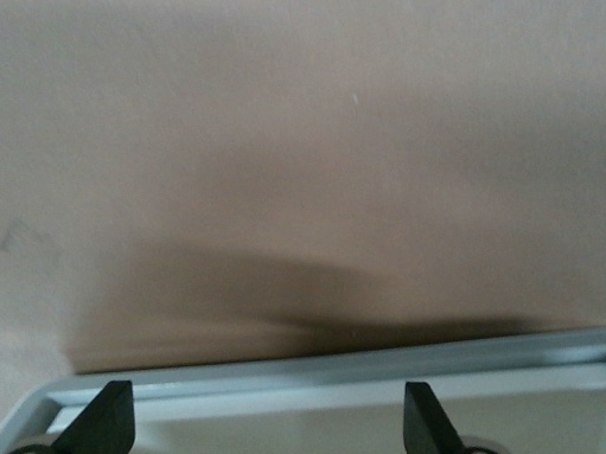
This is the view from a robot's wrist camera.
The estimated depth of the drawer near <389, 371> from the camera is 19.8 cm.
Pixel <520, 368> and the drawer near <389, 371> sit about 5.5 cm from each other.
Looking through the camera, pixel <177, 419> is about 20.1 cm away.
The z-distance from the camera to pixel <520, 368> is 19.5 cm.
Pixel <421, 419> lies at roughly 12.8 cm from the camera.
